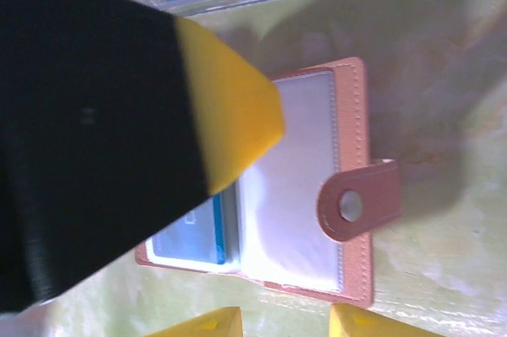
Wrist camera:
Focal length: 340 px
To drag the blue credit card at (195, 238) across to the card holder at (291, 187), does it go up or down in the image?
Answer: up
Taking the card holder at (291, 187) as the fixed target, in which direction, right or left, must the blue credit card travel within the frame?
Answer: right
If the gripper moves 2 inches forward, will its fingertips overshoot the card holder at (291, 187)? True or false?
Answer: false
